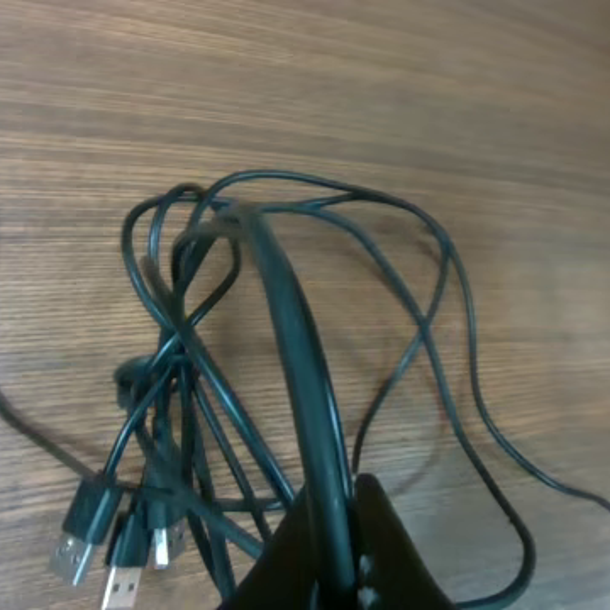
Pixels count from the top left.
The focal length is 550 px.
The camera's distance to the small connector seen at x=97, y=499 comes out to 7.5 inches.
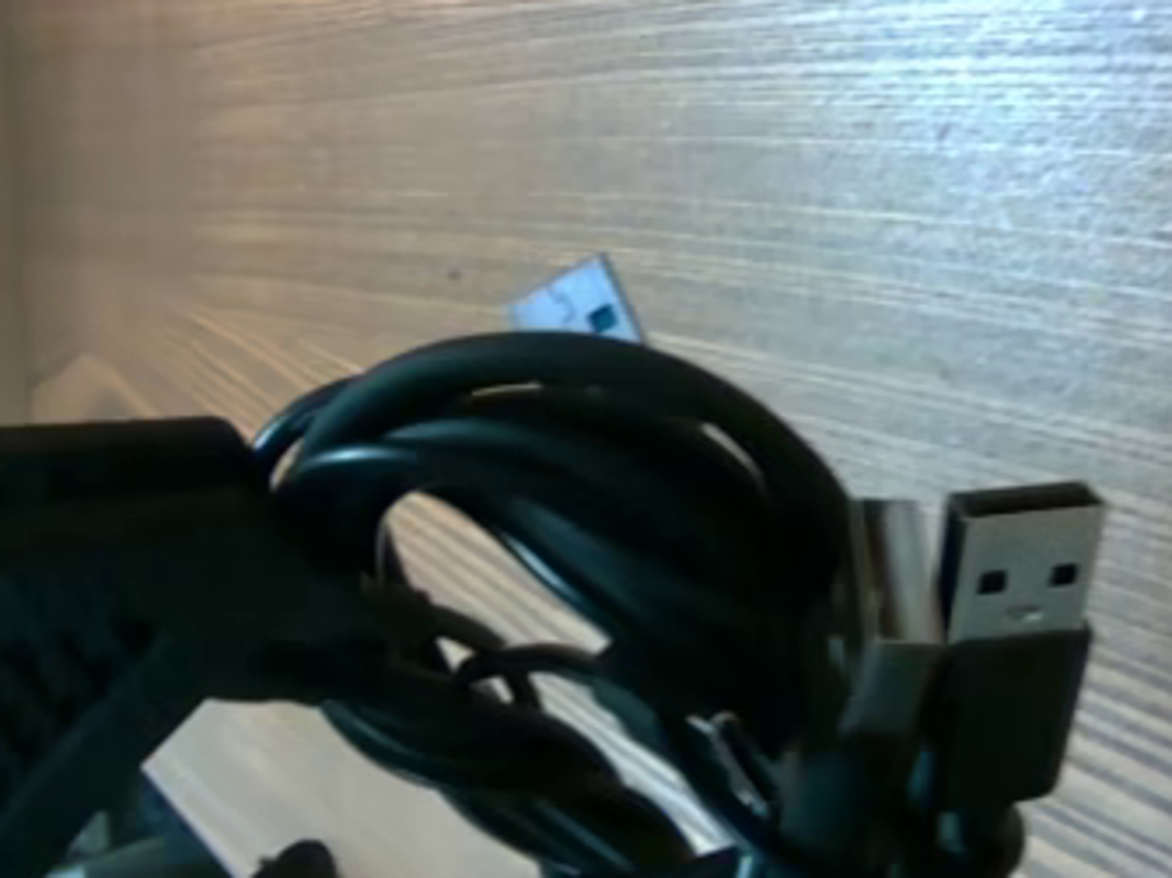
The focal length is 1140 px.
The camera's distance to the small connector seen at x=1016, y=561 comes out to 3.2 inches.
